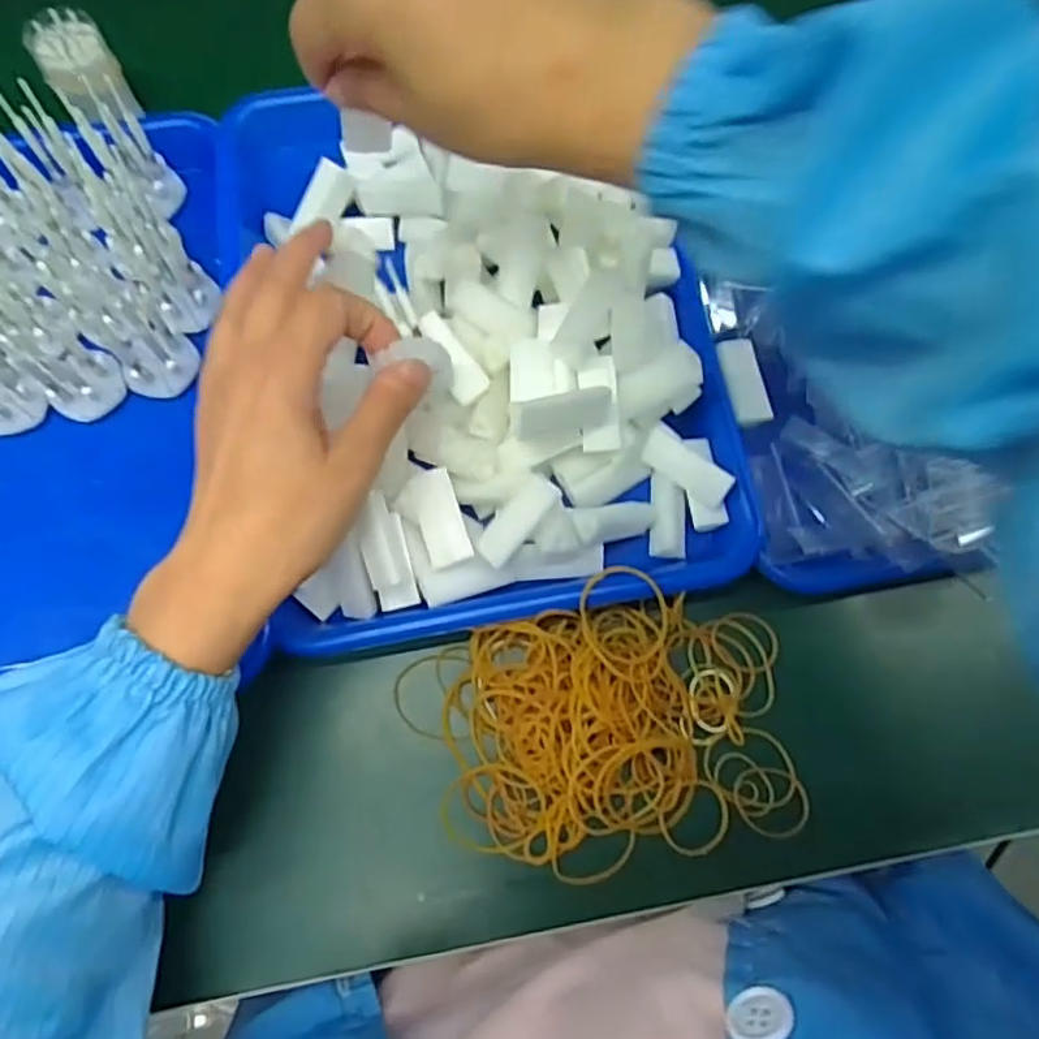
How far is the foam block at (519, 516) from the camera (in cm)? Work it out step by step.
Opposite edges: (550, 481), (484, 559)
Physical size ≈ 4.8 cm
Size in the image = √((550 - 484)² + (559 - 481)²) = 102 px
Focal length ≈ 730 px
Distance from the camera = focal length · physical size / size in the image = 730 · 4.8 / 102 = 34.4 cm
